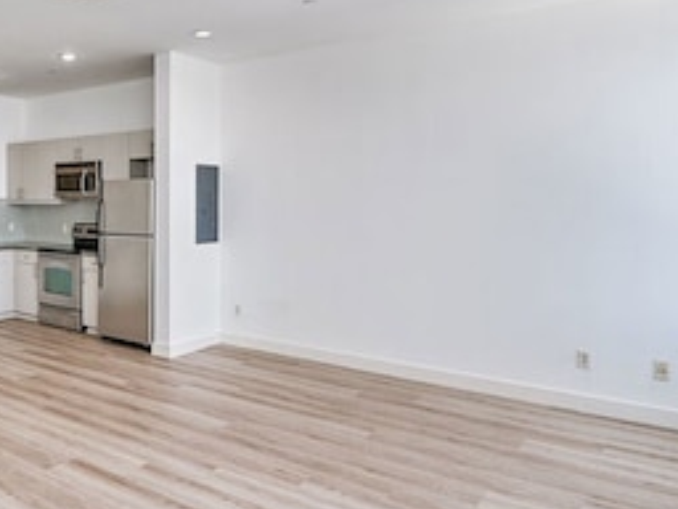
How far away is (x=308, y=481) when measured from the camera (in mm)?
3188

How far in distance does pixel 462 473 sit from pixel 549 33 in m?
2.86

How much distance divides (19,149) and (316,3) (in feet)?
14.3

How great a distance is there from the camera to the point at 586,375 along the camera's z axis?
4699mm

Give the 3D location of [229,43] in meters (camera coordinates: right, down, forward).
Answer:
(-0.90, -1.70, 4.89)

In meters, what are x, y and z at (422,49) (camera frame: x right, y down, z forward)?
(0.53, -1.53, 4.91)

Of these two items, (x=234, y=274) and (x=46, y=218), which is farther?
(x=46, y=218)

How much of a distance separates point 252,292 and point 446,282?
5.47ft

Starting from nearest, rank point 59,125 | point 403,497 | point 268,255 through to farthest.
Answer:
1. point 403,497
2. point 268,255
3. point 59,125

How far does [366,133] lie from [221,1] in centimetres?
172

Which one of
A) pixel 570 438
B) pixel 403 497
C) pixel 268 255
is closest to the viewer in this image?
pixel 403 497

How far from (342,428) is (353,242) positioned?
171cm

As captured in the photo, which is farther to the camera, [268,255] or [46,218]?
[46,218]

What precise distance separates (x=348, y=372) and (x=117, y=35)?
10.4 feet

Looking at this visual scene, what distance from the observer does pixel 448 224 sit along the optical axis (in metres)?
4.94

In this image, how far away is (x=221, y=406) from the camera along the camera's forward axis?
13.6 feet

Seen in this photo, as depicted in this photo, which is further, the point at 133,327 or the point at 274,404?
the point at 133,327

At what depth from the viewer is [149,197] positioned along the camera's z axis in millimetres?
5439

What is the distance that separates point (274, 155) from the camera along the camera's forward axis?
18.0ft

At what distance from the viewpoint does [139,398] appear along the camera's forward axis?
413 centimetres

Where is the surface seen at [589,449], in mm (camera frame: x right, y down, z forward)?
(1239, 1036, 4039)

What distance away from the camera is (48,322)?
624cm

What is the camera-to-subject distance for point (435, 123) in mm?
4916
